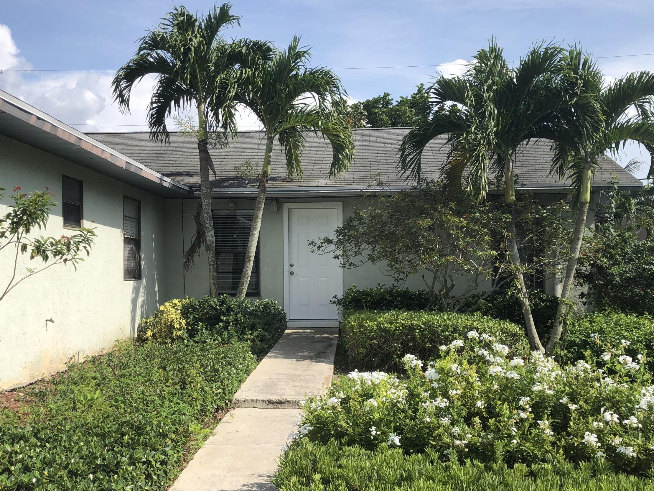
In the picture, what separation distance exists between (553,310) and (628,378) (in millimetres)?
5154

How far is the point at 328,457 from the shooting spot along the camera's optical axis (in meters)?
3.14

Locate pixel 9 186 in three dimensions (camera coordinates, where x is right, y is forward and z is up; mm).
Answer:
(-3732, 6117, 685)

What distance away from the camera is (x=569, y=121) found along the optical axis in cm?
766

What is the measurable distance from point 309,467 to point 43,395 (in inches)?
152

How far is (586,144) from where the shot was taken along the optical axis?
7477 millimetres

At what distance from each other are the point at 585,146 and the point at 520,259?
3.14 meters

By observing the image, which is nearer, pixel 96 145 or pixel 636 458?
pixel 636 458

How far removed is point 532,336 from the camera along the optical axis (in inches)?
312

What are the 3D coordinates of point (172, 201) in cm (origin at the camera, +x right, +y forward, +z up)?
(-329, 1113, 93)

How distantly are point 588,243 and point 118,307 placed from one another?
25.9 feet

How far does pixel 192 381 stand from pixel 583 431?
379 cm

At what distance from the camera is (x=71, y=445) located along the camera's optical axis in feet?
11.2

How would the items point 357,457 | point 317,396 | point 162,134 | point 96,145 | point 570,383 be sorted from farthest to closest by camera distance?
1. point 162,134
2. point 96,145
3. point 317,396
4. point 570,383
5. point 357,457

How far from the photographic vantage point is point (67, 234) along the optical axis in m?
7.35

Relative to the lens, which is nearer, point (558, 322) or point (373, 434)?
point (373, 434)

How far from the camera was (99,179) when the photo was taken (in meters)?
8.32

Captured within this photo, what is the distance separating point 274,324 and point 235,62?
15.1 ft

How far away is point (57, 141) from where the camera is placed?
6274mm

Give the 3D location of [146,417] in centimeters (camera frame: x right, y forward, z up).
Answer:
(-138, 392, -131)

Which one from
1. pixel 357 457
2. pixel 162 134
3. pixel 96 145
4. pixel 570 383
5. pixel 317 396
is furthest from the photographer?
pixel 162 134

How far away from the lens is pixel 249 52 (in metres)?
9.01
